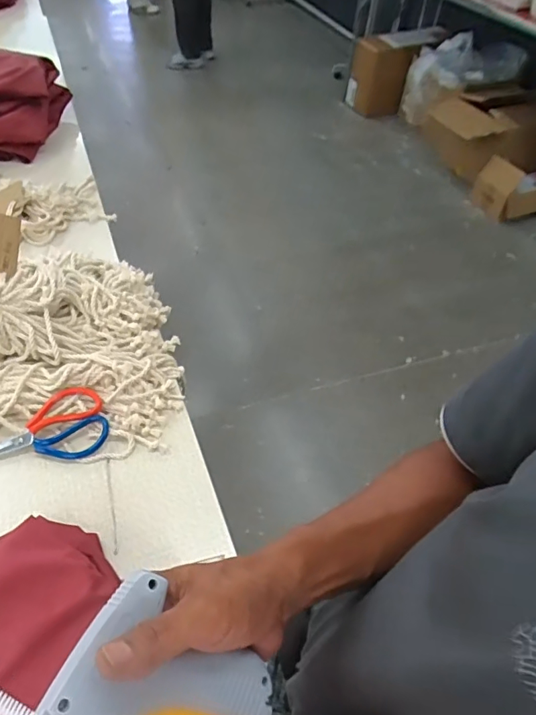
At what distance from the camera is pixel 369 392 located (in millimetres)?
1749

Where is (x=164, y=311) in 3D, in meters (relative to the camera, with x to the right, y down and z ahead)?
(-0.180, -0.075, 0.794)

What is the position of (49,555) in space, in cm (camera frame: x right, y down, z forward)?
(-20.9, 19.0, 42.0)

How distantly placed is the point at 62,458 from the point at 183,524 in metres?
0.19

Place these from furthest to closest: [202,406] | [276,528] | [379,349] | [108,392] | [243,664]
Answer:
1. [379,349]
2. [202,406]
3. [276,528]
4. [108,392]
5. [243,664]

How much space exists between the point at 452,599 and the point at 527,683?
46mm

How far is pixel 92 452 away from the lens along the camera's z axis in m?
0.62

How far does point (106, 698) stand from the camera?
8.36 inches

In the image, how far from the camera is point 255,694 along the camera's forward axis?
25.9cm

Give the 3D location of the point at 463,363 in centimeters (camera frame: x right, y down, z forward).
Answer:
(69.4, 3.2, 186.5)

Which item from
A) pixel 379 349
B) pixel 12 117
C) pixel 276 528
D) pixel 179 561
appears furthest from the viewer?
pixel 379 349

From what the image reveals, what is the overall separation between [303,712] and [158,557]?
10.85 inches

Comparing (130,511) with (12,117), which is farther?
(12,117)

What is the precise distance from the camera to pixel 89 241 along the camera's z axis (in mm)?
989

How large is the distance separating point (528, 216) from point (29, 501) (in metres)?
2.60

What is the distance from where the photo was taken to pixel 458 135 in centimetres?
237.9

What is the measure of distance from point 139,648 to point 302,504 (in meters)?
1.23

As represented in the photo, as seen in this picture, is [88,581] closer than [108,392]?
Yes

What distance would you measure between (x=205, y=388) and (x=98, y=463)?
1.01 metres

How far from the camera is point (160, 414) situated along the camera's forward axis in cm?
67.1

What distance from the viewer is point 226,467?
143.4 centimetres

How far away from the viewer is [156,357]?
0.72 m

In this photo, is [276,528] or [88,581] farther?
[276,528]
